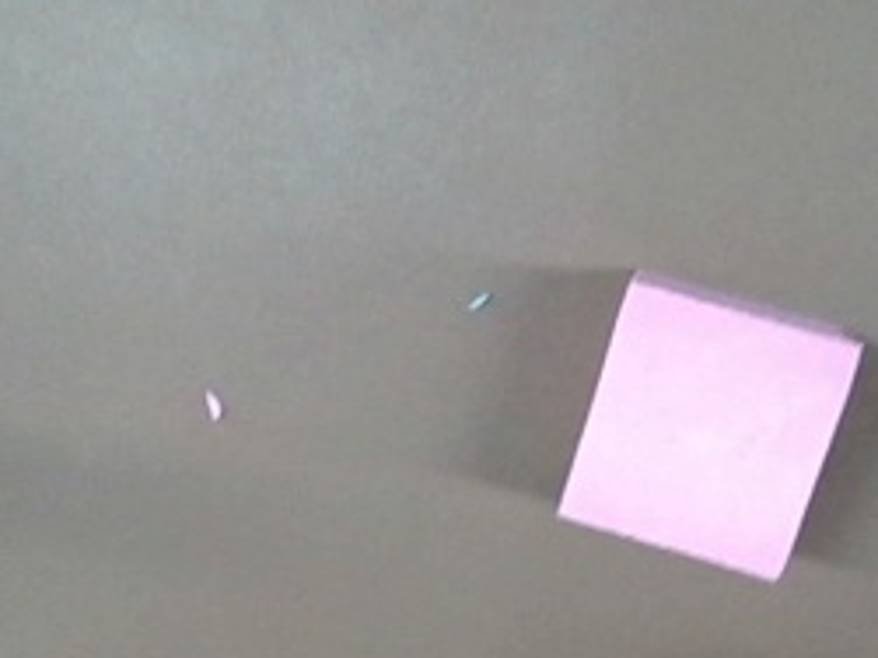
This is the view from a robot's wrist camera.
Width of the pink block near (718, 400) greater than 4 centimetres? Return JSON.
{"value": true}

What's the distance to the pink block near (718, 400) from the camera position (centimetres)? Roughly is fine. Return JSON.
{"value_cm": 34}

